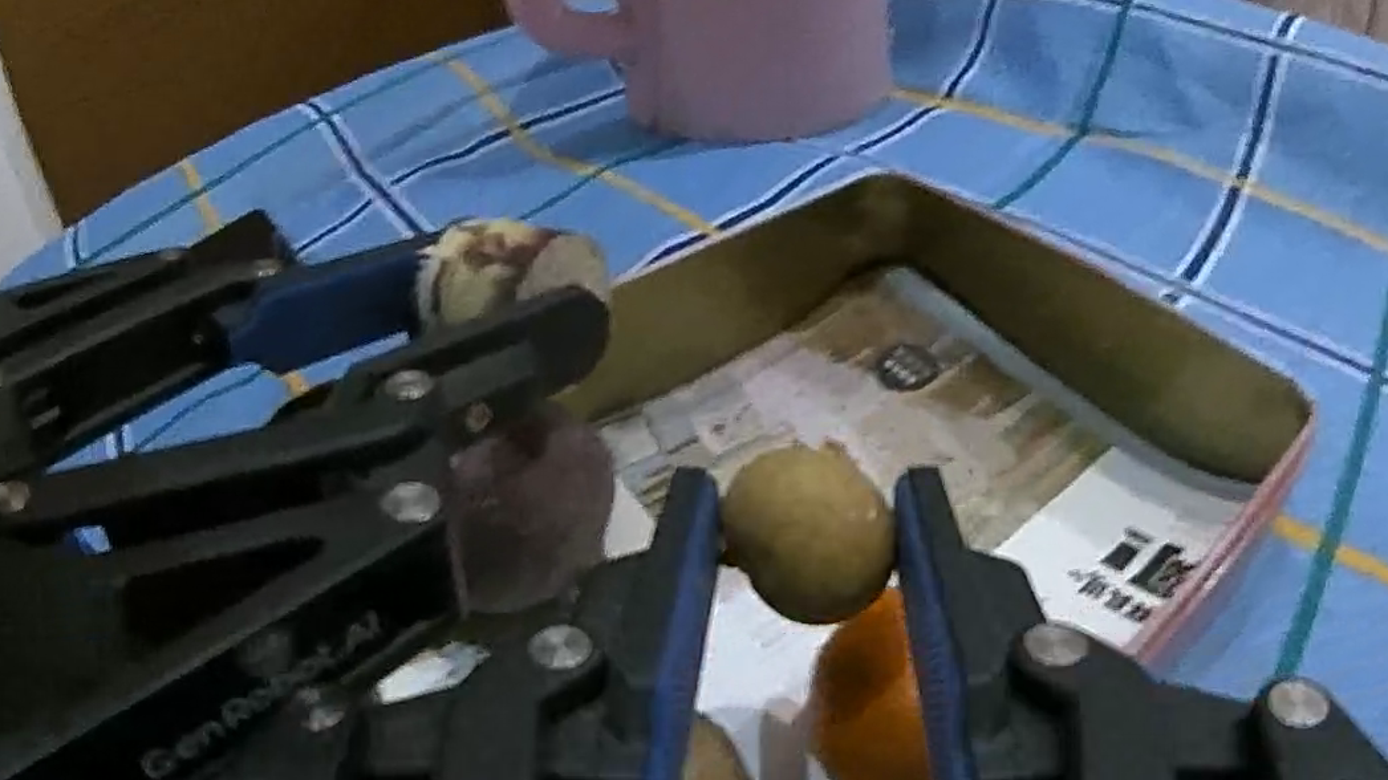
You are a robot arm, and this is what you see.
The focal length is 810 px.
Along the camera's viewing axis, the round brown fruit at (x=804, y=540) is 11 centimetres out.
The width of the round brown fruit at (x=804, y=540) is 3 centimetres.
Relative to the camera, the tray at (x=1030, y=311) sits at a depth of 22 centimetres.
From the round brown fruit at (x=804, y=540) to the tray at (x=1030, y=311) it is 14 centimetres.
